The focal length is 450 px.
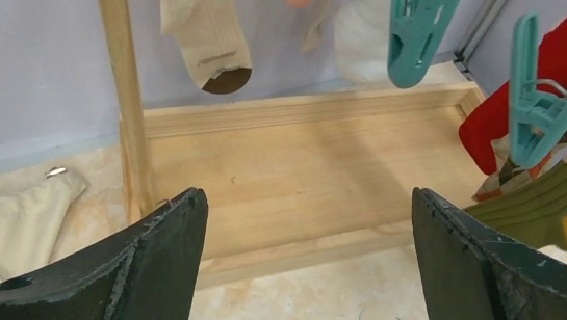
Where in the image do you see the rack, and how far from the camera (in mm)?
(307,166), 652 mm

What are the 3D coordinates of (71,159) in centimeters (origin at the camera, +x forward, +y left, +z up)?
(60.5, 27.8, 0.1)

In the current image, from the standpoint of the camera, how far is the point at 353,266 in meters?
0.583

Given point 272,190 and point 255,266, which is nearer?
point 255,266

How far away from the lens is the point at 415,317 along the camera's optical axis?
558mm

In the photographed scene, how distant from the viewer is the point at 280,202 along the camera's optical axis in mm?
613

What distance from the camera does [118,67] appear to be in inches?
12.92

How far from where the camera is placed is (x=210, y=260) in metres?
0.505

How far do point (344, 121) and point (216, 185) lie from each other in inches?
9.17

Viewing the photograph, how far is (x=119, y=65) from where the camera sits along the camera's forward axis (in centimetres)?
32.8

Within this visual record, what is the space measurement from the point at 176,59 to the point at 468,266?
57.2 cm

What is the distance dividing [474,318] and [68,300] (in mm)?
75

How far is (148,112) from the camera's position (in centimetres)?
60.9

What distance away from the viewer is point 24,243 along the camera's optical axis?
0.523 metres

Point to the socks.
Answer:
(199,7)

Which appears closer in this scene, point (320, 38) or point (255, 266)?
point (255, 266)

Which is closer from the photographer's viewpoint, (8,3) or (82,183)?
(8,3)

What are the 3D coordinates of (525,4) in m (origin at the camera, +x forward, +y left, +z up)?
(0.758, -0.430, 0.275)

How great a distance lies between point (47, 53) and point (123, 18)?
0.284m
